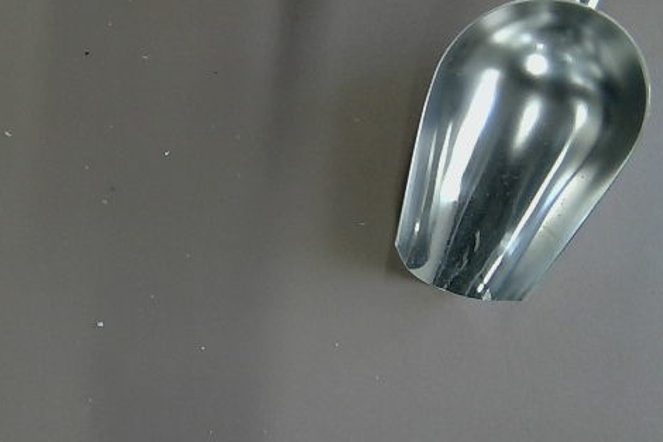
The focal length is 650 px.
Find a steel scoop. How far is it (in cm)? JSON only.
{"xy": [525, 158], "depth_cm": 31.0}
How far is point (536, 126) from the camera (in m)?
0.312
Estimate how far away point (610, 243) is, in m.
0.334
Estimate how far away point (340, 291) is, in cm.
33.8
